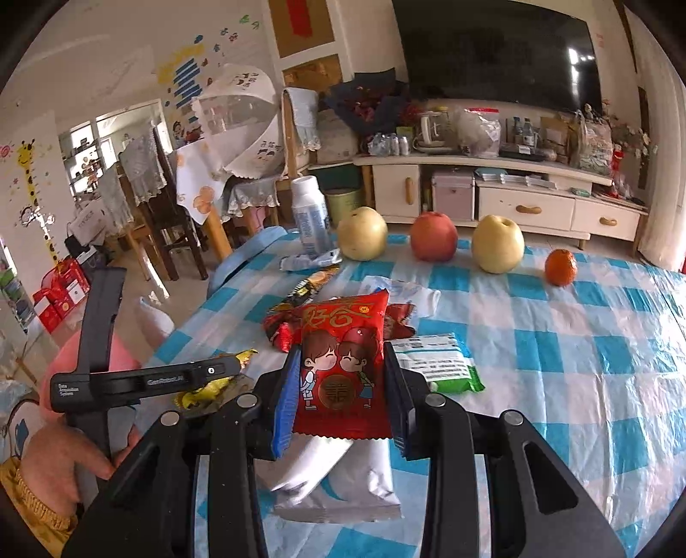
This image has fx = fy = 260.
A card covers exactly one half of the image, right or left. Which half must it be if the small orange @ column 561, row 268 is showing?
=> Left
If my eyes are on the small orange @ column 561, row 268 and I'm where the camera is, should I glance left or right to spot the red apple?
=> Left
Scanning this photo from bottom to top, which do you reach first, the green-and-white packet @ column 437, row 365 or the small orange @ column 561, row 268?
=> The green-and-white packet
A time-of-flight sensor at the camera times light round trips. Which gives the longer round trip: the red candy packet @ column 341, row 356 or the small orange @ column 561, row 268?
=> The small orange
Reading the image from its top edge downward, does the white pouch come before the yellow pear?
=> No
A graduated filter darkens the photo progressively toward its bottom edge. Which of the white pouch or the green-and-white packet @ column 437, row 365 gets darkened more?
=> The white pouch
